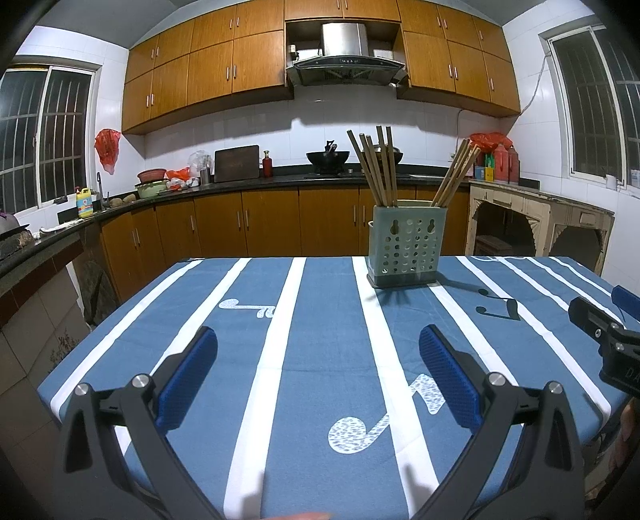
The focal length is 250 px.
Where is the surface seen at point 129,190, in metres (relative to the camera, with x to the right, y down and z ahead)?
(-1.889, -0.702, 1.819)

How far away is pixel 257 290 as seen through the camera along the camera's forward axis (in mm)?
429

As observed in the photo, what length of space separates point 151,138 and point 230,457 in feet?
9.351

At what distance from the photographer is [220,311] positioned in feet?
1.189

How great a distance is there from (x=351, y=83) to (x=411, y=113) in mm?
586

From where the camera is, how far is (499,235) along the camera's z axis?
137.0cm

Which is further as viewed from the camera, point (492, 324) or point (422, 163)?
point (422, 163)

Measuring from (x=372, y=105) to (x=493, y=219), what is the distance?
4.446 feet

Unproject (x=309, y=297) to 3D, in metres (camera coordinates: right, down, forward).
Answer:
(-0.017, 0.060, 0.403)

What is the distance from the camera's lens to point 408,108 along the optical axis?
1.756 m

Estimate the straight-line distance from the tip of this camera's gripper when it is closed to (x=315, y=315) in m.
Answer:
0.229

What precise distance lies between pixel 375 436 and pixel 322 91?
7.401 ft

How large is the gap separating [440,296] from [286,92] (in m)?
1.900

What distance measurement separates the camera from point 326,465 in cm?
14.4

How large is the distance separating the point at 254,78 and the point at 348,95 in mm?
815

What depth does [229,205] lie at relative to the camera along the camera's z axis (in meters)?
1.561

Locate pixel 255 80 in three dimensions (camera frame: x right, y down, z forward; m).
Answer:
(-0.477, -1.338, 1.411)

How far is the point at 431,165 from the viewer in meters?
1.921

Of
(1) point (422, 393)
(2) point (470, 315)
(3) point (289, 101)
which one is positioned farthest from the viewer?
(3) point (289, 101)

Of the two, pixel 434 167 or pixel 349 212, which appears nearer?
pixel 349 212

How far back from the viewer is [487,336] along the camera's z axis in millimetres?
270

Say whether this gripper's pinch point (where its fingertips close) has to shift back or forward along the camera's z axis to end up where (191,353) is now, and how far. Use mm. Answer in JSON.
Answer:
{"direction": "back", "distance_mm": 42}

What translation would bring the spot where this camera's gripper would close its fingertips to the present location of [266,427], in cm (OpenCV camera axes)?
(-4.7, 11.4, 4.8)

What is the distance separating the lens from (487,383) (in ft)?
0.211

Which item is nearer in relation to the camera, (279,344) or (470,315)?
(279,344)

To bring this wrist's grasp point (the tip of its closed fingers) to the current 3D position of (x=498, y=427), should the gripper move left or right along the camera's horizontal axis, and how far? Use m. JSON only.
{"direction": "right", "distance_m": 0.053}

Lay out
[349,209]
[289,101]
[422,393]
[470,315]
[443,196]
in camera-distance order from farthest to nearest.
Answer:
[289,101]
[349,209]
[443,196]
[470,315]
[422,393]
